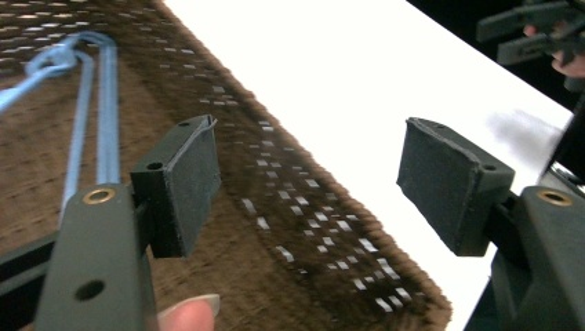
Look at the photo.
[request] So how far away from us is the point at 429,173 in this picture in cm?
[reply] Somewhere near 9.9cm.
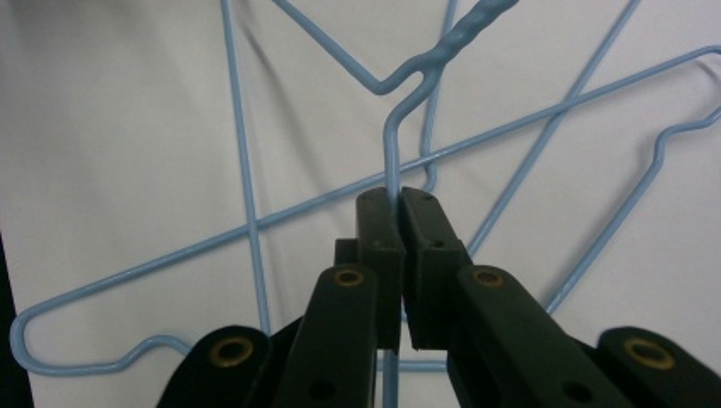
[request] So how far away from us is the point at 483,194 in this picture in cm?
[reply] Somewhere near 19.2cm.
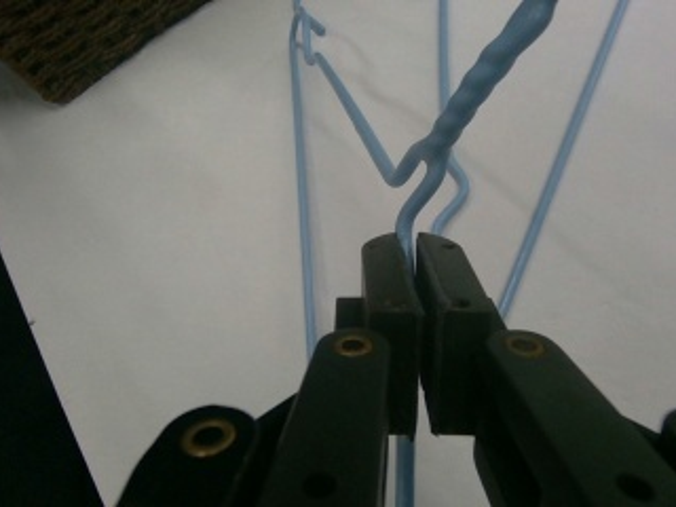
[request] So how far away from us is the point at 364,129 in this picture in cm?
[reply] Somewhere near 24.5cm.
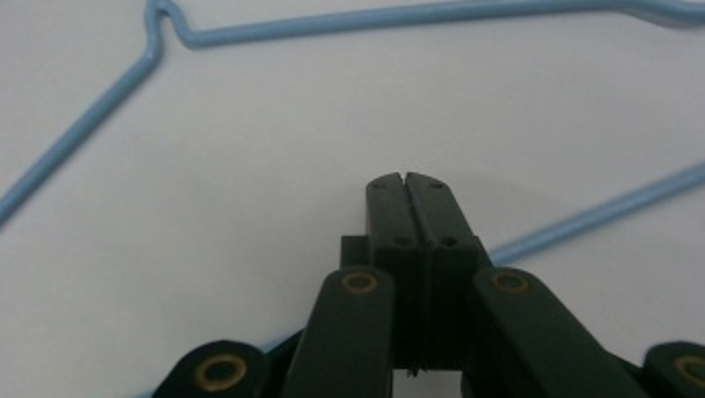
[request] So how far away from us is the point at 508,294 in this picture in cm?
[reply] Somewhere near 7.0cm.
